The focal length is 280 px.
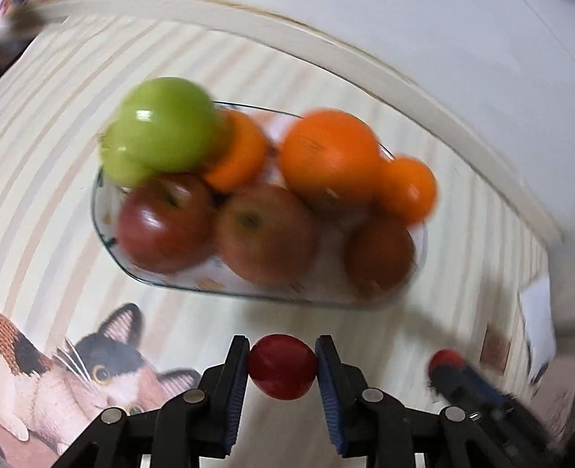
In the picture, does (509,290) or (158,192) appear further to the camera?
(509,290)

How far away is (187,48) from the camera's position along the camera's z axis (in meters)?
0.264

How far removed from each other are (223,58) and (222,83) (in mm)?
46

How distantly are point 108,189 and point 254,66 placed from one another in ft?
0.686

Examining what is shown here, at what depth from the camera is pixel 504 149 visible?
287 mm

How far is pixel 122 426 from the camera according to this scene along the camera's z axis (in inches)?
2.15

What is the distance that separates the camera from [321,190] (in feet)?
0.563

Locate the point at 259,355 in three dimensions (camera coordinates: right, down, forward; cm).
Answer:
(-1.1, 5.0, 10.8)

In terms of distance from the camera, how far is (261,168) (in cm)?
18.6

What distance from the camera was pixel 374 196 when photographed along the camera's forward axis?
195 mm

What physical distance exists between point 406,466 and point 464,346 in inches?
10.34

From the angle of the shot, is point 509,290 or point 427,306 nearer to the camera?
point 427,306

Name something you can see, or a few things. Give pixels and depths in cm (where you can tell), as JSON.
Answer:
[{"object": "small red fruit", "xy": [282, 367], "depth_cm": 10.3}, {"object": "glass dish", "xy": [106, 230]}, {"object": "striped cloth", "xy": [29, 189]}]

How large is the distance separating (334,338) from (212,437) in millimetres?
163

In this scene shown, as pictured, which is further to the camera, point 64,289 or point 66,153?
point 66,153

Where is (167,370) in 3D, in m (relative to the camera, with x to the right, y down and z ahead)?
(-0.087, 0.097, 0.170)

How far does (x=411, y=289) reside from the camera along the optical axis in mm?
240

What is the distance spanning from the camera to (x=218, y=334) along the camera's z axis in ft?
0.616
